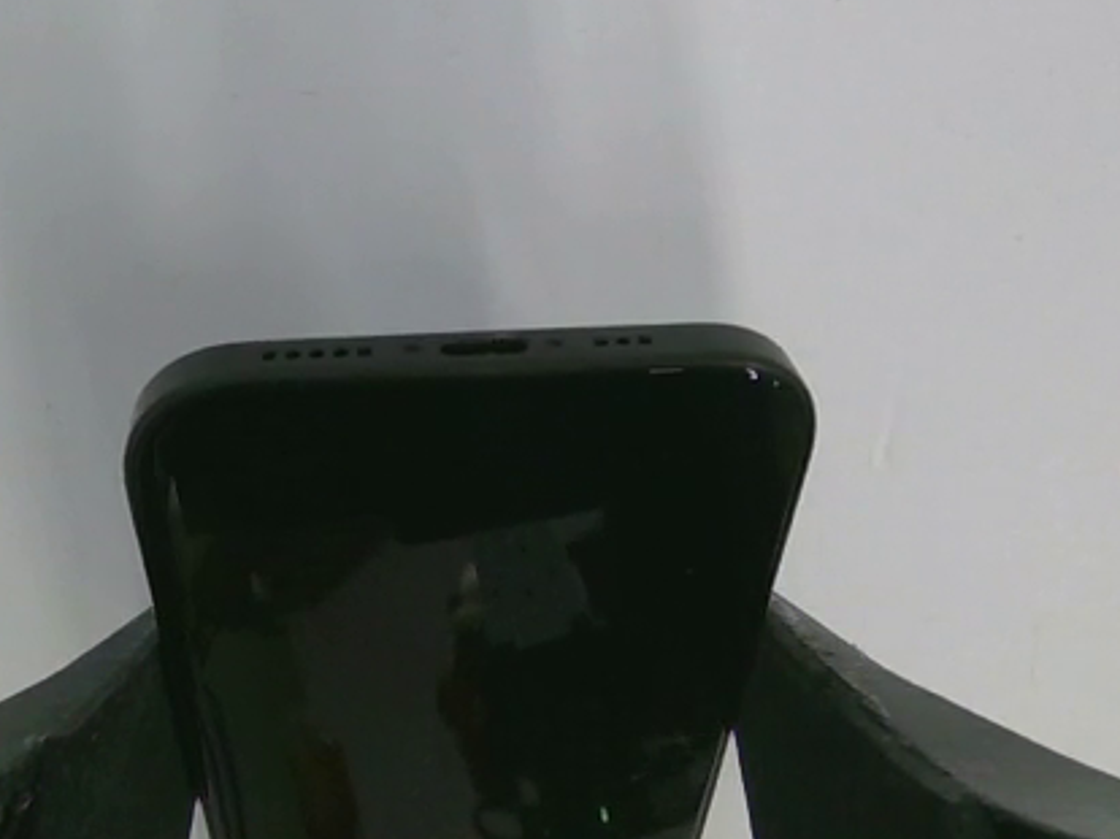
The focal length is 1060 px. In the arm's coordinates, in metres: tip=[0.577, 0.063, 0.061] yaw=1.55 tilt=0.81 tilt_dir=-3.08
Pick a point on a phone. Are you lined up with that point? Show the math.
Phone: pixel (463, 569)
Spot straight below the gripper: (475, 610)
Offset right in the image ≈ 0.002 m
Offset up in the image ≈ 0.011 m
Image right, in the arm's axes = (cos(yaw), sin(yaw)) = (cos(1.55), sin(1.55)) = (0.021, 1.000)
Image up, in the arm's axes = (-sin(yaw), cos(yaw)) = (-1.000, 0.021)
Move = offset right · image right + offset up · image up = 0.002 · (0.021, 1.000) + 0.011 · (-1.000, 0.021) = (-0.011, 0.002) m
Goal = tip + move = (0.577, 0.063) + (-0.011, 0.002) = (0.566, 0.065) m
Length of the move = √((-0.011)² + 0.002²) = 0.011 m
Lined up (within 0.02 m)? 0.011 < 0.02, so yes
